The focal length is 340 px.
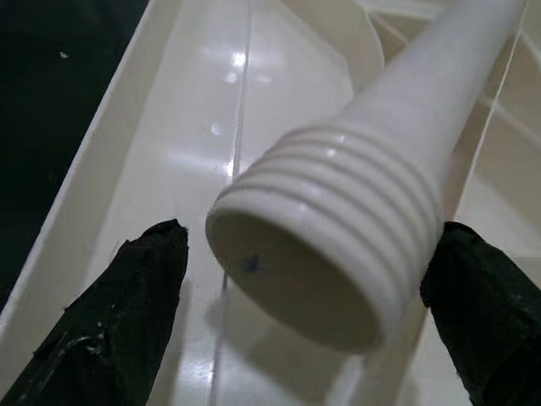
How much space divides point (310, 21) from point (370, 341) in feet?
0.699

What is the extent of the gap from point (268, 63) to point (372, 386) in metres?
0.168

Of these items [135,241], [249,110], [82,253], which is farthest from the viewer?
[249,110]

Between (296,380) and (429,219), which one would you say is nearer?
(429,219)

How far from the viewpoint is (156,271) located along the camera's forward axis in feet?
0.255

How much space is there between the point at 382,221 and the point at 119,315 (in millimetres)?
53

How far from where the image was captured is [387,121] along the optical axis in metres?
0.086

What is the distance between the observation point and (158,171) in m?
0.152

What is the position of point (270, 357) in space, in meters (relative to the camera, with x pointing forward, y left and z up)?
(0.117, 0.001, -0.054)

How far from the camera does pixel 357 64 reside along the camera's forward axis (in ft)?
0.662

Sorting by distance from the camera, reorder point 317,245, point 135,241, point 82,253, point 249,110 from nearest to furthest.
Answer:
point 317,245
point 135,241
point 82,253
point 249,110

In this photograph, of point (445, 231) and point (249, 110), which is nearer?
point (445, 231)

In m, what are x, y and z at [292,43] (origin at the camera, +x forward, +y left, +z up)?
(0.209, -0.013, 0.095)

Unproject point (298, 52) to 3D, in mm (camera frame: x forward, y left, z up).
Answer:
(205, -16, 88)

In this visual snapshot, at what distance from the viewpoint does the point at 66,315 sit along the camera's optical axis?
6.2 cm

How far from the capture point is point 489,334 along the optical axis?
2.66 inches

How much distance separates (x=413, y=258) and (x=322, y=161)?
0.098 feet

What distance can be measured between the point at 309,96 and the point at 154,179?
95mm

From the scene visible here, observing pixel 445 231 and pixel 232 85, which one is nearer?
pixel 445 231

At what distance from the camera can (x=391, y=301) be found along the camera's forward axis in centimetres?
6.9

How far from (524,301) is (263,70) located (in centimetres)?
16.9

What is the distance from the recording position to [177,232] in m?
0.092

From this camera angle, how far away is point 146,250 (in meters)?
0.077
